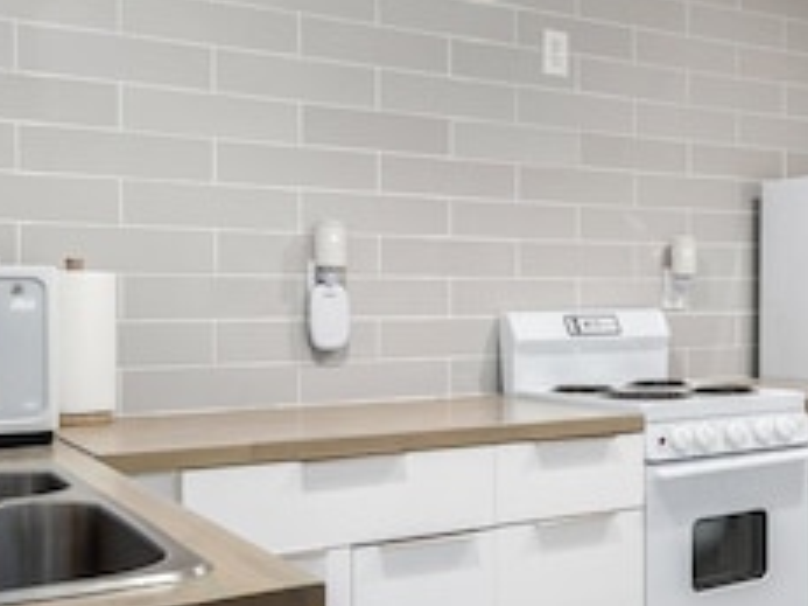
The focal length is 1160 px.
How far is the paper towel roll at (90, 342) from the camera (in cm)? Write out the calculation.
Opposite edges: (80, 260), (79, 425)
True span ≈ 32.7 cm
Span in the image = sqrt((80 - 79)^2 + (425 - 260)^2) = 165 px
Depth = focal length * true span / span in the image = 1160 * 32.7 / 165 = 229.9 cm
